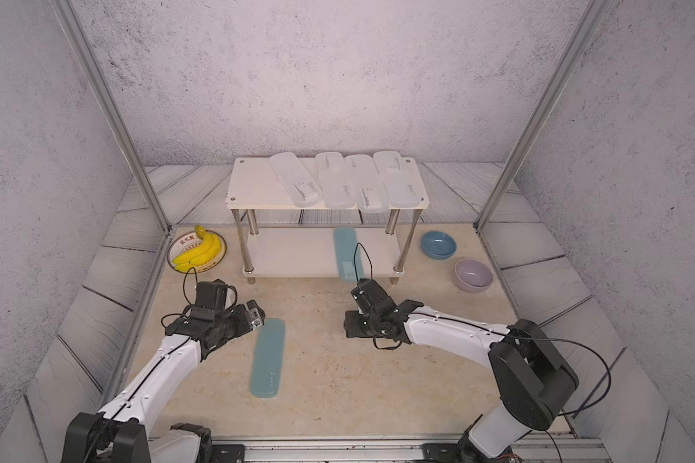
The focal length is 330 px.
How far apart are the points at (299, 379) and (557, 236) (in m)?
0.797
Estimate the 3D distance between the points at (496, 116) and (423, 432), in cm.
87.7
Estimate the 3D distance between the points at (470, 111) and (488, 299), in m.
0.564
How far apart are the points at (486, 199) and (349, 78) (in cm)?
66.4
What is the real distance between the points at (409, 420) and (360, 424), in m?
0.123
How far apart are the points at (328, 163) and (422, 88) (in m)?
0.328
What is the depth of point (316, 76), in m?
0.882
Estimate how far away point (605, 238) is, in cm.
75.4
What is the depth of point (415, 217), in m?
0.845
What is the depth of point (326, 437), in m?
0.801
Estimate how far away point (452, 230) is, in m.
1.228
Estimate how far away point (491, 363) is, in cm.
47.4
